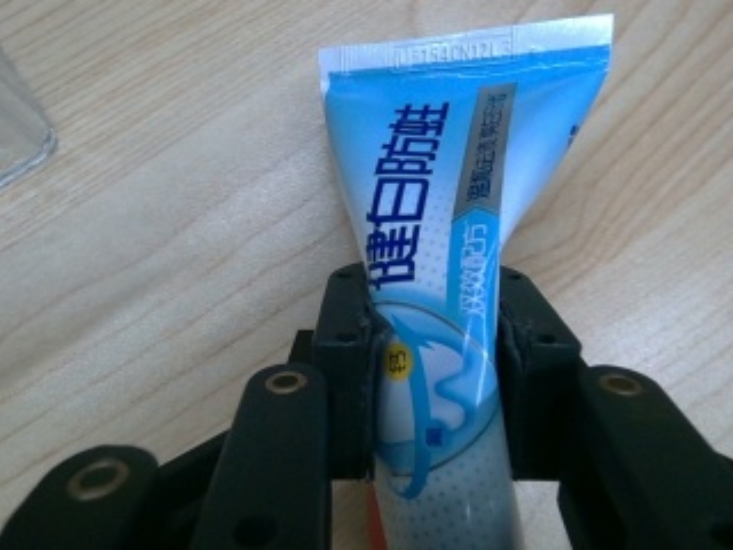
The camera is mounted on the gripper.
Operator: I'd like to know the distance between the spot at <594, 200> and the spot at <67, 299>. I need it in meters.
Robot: It comes to 0.13m.
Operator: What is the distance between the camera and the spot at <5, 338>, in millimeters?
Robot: 112mm from the camera.
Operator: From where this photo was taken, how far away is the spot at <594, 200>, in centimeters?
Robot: Around 12cm.
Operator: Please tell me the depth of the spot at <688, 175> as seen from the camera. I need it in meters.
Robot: Its depth is about 0.13m.
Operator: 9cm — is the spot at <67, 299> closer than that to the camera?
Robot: No
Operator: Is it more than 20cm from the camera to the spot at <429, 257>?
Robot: No
